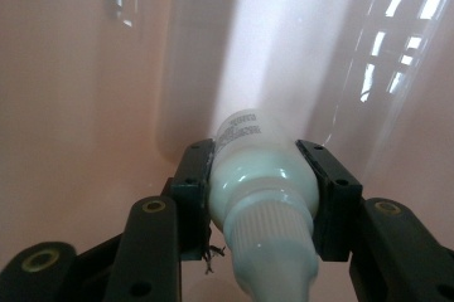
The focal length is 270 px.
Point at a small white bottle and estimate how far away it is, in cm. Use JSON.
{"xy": [262, 198], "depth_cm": 6.9}
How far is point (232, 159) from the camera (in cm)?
7.9
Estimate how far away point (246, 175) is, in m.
0.076
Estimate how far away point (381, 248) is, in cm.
6.0
